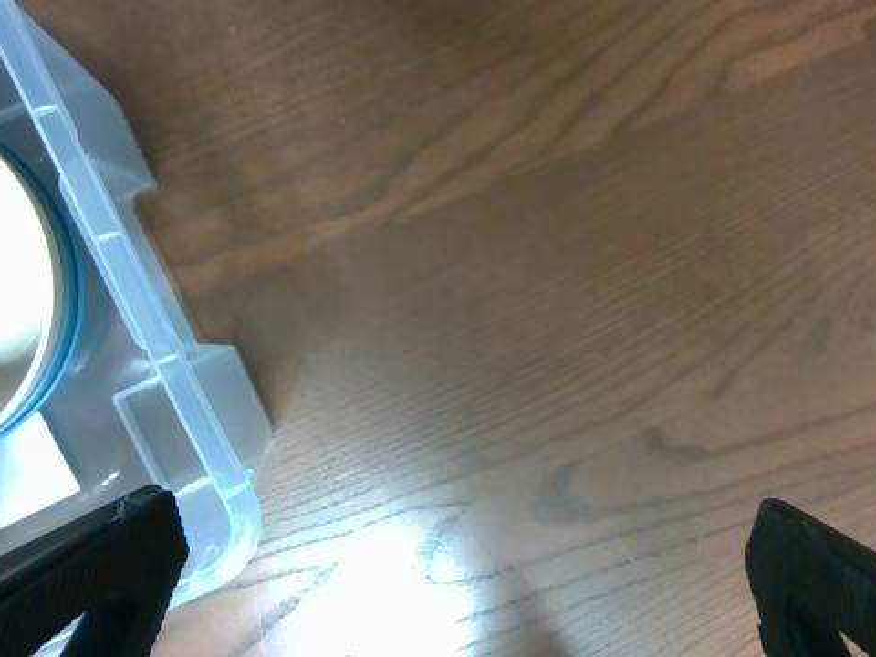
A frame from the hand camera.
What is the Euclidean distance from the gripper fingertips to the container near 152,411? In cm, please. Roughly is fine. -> About 31 cm from the container near 152,411.
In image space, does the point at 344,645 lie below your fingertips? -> Yes.
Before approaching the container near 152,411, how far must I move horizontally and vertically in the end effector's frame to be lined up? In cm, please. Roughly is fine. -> Go 18 cm to the left and 12 cm down.
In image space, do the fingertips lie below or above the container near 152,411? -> In the image, the fingertips are below the container near 152,411.
